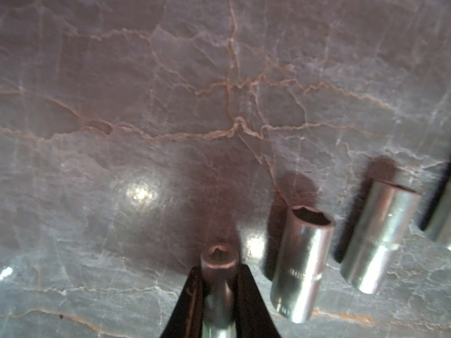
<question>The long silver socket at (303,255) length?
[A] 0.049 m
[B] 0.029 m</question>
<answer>[A]</answer>
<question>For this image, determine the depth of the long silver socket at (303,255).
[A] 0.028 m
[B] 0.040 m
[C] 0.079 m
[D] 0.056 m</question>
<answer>[C]</answer>
